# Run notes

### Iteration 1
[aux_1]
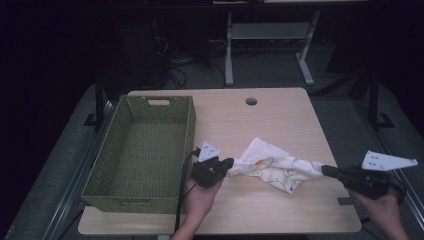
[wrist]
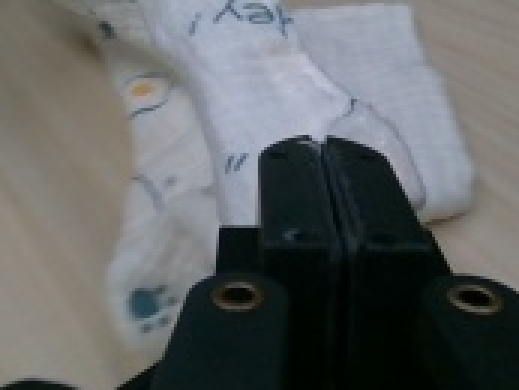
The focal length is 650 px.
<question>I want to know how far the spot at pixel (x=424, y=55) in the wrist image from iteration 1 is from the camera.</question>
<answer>12.7 inches</answer>

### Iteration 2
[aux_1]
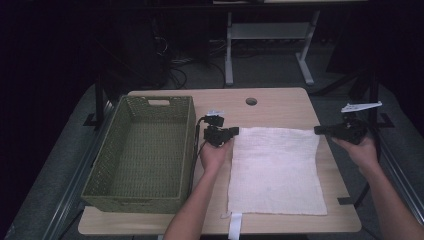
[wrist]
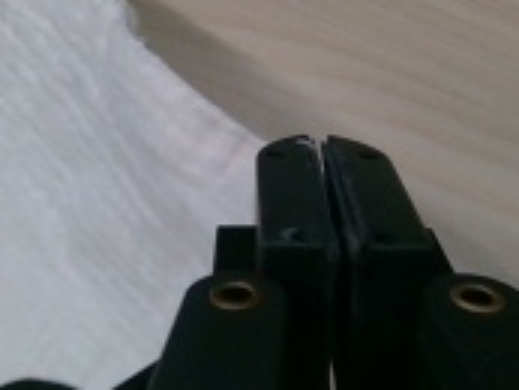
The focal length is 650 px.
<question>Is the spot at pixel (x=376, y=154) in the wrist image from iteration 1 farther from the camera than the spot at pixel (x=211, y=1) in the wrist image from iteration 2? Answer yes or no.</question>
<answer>no</answer>
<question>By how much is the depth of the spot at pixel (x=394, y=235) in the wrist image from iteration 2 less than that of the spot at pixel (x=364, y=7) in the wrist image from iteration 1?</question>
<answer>10.5 inches</answer>
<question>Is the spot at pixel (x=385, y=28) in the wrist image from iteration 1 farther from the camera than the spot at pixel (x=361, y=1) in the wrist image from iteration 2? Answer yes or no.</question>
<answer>yes</answer>
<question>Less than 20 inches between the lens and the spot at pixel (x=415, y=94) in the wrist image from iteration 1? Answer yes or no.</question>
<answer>yes</answer>
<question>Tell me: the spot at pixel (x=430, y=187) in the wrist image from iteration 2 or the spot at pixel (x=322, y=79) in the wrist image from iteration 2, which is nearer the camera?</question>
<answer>the spot at pixel (x=430, y=187) in the wrist image from iteration 2</answer>
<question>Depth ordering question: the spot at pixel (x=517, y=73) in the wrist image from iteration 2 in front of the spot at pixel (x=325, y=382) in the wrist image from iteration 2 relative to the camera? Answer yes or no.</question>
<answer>no</answer>
